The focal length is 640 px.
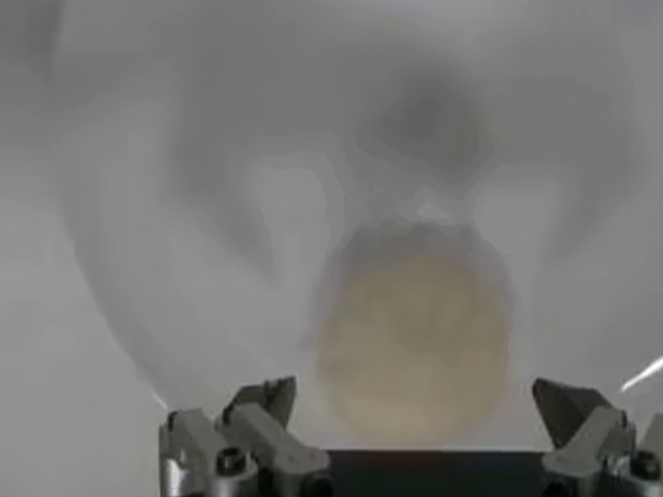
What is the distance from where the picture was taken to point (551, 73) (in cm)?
28.4

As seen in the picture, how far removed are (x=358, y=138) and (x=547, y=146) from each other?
0.09 meters

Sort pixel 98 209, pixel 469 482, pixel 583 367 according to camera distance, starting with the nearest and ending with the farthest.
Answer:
pixel 469 482
pixel 98 209
pixel 583 367

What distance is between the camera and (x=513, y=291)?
0.961 feet

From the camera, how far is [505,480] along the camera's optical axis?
154 mm

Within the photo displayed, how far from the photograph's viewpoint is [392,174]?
284 mm

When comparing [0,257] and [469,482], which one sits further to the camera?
[0,257]

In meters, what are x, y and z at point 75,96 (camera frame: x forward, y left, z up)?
(0.255, 0.099, 0.059)

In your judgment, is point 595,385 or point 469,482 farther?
point 595,385

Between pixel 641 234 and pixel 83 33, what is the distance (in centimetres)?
25.9

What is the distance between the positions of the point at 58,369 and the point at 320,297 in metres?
0.12

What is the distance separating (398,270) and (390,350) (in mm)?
36

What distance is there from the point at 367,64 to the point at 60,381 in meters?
0.19

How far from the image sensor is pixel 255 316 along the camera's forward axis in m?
0.28

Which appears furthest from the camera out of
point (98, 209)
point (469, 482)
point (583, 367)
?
point (583, 367)

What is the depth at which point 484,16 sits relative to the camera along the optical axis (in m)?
0.28

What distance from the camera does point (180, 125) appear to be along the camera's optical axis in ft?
0.89

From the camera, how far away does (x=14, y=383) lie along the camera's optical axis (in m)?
0.28

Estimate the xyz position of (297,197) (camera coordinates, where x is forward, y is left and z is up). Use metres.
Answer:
(0.281, 0.014, 0.022)

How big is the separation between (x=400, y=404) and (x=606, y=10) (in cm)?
20.3

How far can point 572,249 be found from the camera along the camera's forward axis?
0.961ft

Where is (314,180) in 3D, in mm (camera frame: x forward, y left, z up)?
(281, 7, 30)
